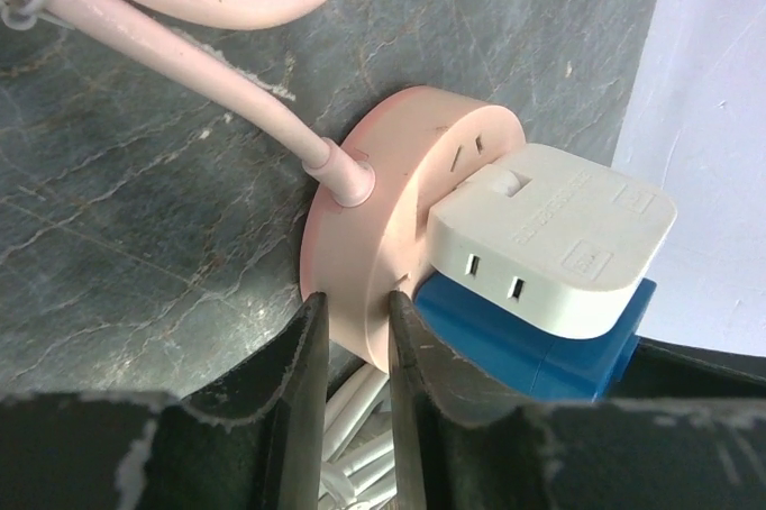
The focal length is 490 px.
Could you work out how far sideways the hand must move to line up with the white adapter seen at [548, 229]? Right 5.3 cm.
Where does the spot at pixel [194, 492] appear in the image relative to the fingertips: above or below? Below.
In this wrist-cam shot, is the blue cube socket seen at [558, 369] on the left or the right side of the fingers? Right.
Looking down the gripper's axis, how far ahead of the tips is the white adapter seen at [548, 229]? 0.6 cm.
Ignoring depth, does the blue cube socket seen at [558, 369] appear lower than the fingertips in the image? Yes.
